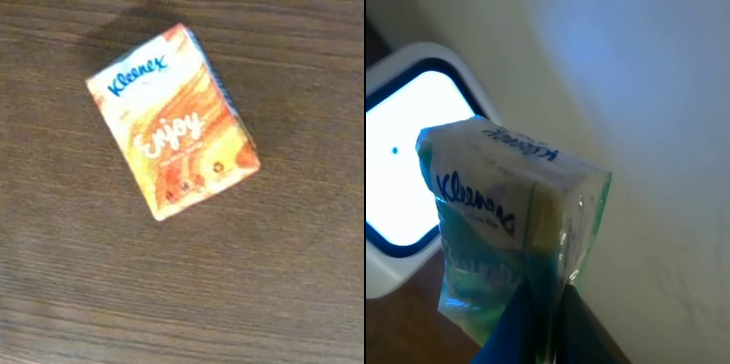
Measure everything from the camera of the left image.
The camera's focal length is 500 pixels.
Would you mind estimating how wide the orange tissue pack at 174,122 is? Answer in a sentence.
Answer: Side to side, the width of the orange tissue pack at 174,122 is about 54 mm.
